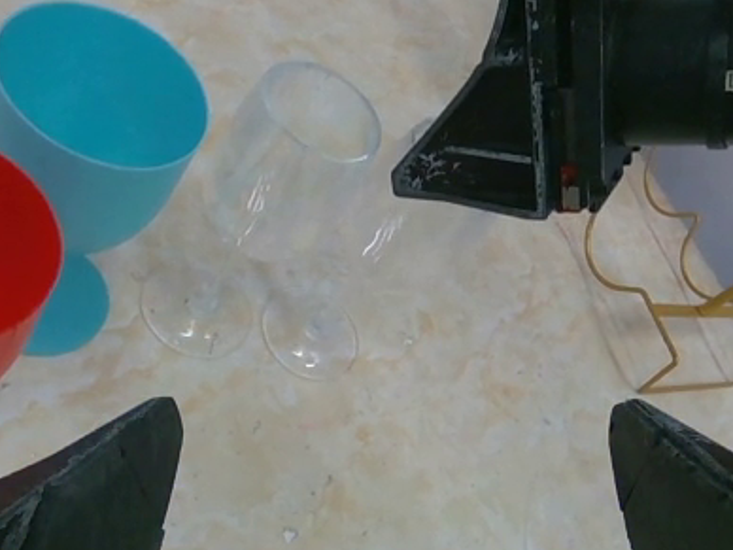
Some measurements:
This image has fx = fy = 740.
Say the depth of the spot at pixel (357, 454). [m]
0.454 m.
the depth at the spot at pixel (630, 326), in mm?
668 mm.
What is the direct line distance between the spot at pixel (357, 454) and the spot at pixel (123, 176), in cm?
24.4 cm.
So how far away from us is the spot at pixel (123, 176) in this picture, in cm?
27.8 cm.
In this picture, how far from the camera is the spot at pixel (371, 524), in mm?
432 mm.
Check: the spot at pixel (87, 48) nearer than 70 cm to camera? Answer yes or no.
Yes.
